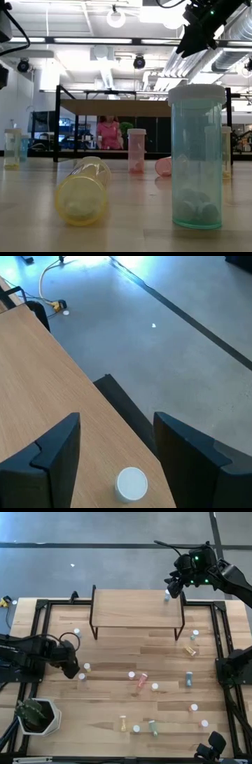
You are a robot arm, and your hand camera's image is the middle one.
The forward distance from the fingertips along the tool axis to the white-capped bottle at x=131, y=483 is 5.2 centimetres.
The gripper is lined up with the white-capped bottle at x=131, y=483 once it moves 1.7 centimetres to the right and 9.1 centimetres down.
